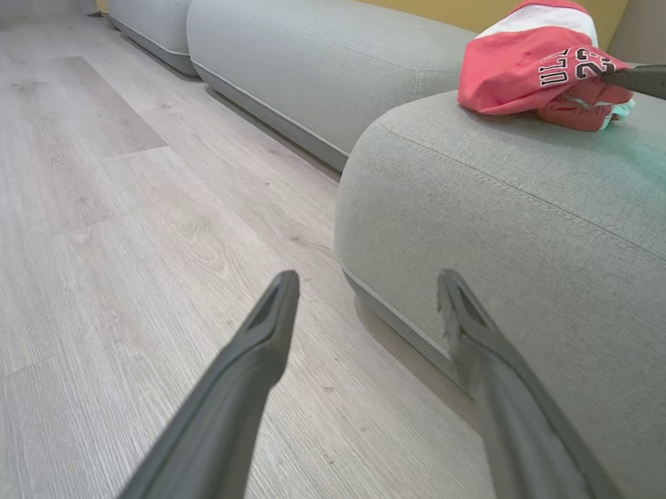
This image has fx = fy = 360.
measured depth of the spot at (176,333) (mm): 588
the spot at (140,58) camera range (mm): 1808
the spot at (662,407) depth from viewpoint (mm): 252
